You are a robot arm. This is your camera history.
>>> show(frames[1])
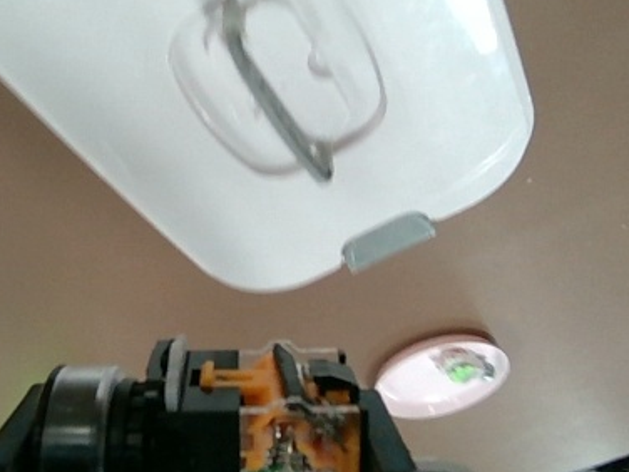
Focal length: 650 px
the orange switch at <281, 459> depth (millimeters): 132
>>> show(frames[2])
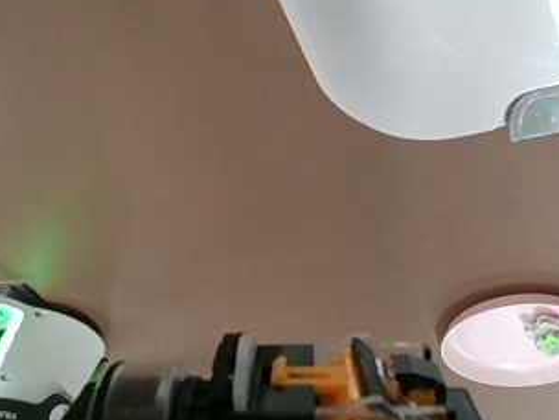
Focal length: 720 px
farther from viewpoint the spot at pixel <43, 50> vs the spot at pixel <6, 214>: spot at pixel <6, 214>
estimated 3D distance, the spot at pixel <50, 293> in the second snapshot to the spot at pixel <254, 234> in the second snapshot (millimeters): 269
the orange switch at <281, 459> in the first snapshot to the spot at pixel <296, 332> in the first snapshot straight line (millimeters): 661
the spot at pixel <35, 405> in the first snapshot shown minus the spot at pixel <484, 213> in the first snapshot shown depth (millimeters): -556
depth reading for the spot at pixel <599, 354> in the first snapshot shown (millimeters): 977
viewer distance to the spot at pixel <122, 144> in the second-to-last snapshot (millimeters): 348
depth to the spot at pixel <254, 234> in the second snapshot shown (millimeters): 701
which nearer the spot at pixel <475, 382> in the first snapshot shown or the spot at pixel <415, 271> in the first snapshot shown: spot at pixel <415, 271> in the first snapshot shown
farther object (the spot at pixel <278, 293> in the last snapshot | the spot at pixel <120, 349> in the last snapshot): spot at pixel <120, 349> in the last snapshot
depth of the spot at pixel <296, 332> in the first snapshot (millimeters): 788
